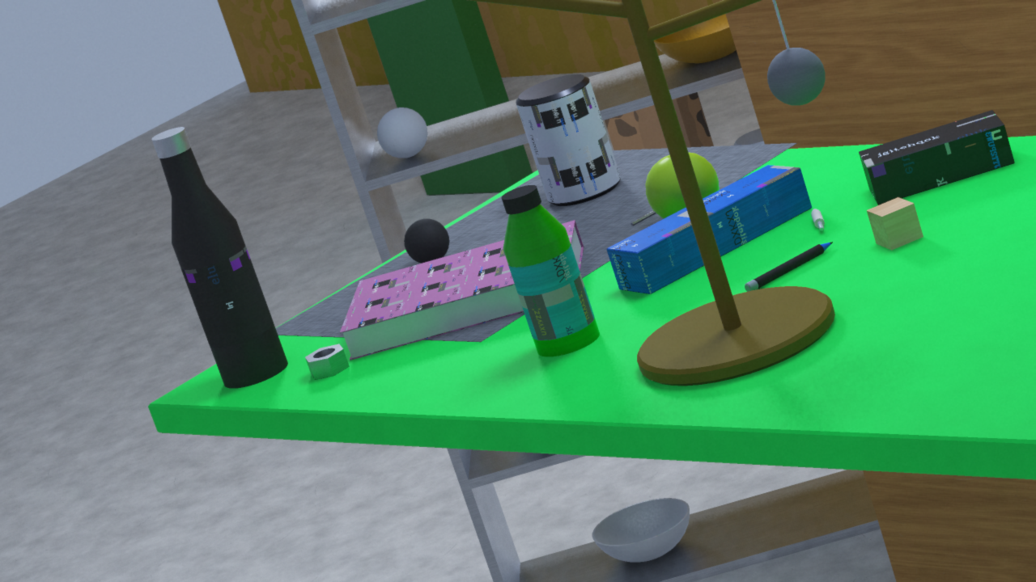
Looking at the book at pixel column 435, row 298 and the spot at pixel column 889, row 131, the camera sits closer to the book at pixel column 435, row 298.
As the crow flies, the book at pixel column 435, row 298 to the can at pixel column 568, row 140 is 0.3 m.
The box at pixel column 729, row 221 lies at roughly 2.4 m from the camera.
